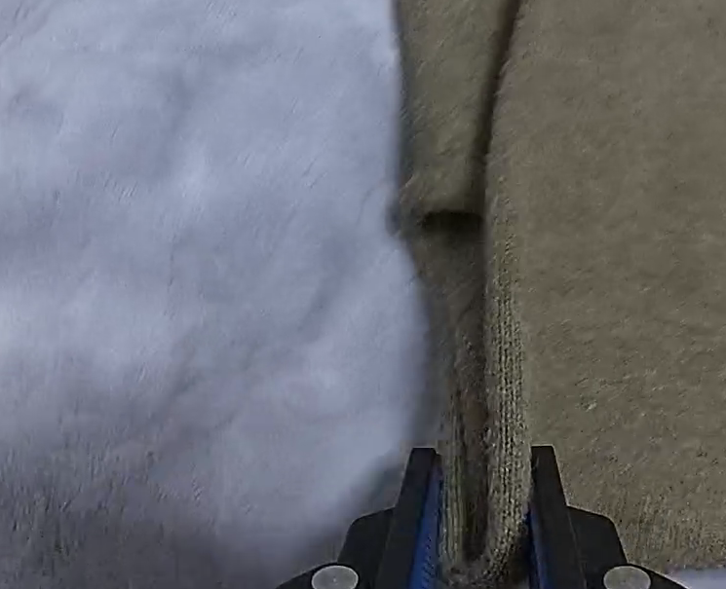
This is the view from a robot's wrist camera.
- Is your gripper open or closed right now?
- Your gripper is partly open, with knitted fabric between its fingers.
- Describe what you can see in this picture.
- Two black gripper fingers are at the edge of a folded olive-brown knitted fabric, which lies beside a soft, pale lilac-white fuzzy surface.
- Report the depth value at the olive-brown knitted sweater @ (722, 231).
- 14.9 cm
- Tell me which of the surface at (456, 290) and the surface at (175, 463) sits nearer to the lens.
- The surface at (175, 463)
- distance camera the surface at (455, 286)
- 13.2 cm
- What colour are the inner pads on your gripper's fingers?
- Blue
